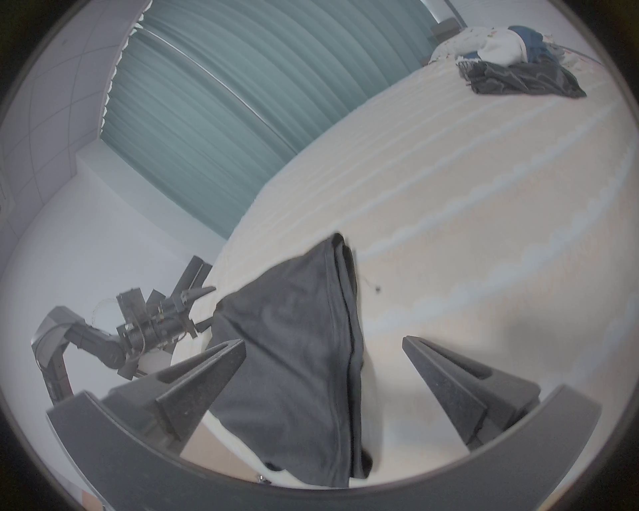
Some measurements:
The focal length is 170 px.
> Pixel (319, 117) vs pixel (298, 344), which is nearer the lens?
Pixel (298, 344).
> Pixel (356, 403) vs pixel (280, 367), which is nearer the lens?
Pixel (356, 403).
> Pixel (292, 173) vs pixel (363, 127), which is nearer the lens?
Pixel (363, 127).
> Based on this photo, what's the distance between pixel (363, 127) and pixel (292, 173)?
Estimated: 389 millimeters.
> Give me the range from the camera to pixel (380, 163).
I'd estimate 261 millimeters.
> Any idea how far pixel (356, 403) is from pixel (319, 117)?
That's roughly 1679 millimeters.
